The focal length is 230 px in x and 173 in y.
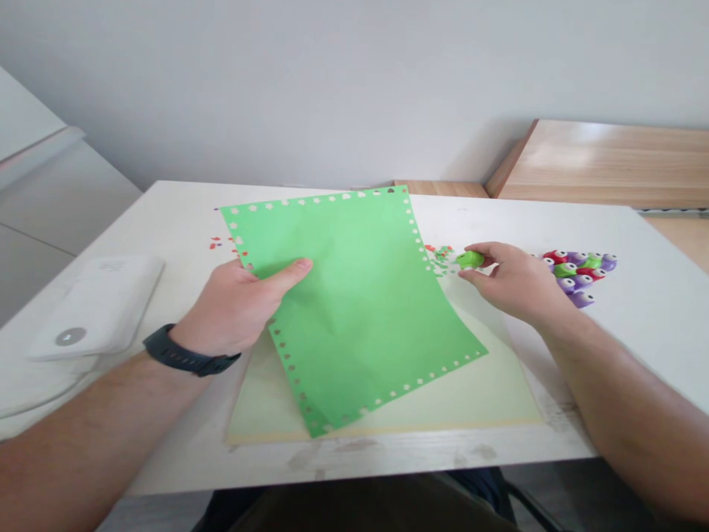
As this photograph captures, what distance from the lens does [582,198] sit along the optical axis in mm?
848

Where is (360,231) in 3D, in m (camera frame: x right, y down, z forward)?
(0.008, -0.054, 0.274)

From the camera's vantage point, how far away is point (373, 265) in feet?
0.915

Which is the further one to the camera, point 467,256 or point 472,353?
point 467,256

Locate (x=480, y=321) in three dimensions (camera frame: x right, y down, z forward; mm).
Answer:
(165, 96, 288)

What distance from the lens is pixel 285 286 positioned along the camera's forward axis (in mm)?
226

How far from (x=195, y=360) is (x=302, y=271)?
11.9 cm

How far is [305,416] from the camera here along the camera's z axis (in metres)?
0.229

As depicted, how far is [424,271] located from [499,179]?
2.840 ft

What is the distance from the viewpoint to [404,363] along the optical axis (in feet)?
0.829

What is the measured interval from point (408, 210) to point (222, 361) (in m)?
0.275

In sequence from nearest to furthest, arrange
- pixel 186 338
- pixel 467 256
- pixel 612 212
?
pixel 186 338 → pixel 467 256 → pixel 612 212

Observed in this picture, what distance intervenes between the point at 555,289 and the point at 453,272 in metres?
0.139

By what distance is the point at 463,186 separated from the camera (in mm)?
958

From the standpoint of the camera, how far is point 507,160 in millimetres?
797

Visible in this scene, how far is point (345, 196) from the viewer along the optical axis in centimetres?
26.6

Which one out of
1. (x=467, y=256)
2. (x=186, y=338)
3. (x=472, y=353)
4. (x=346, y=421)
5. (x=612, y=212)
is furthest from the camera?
(x=612, y=212)

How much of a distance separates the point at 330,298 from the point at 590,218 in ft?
1.839

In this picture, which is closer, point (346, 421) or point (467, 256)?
point (346, 421)

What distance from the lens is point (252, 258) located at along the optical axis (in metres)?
0.233

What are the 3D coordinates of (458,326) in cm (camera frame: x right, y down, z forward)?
(13.1, 10.0, 28.1)

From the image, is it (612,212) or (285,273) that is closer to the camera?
(285,273)

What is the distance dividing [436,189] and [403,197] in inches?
30.03
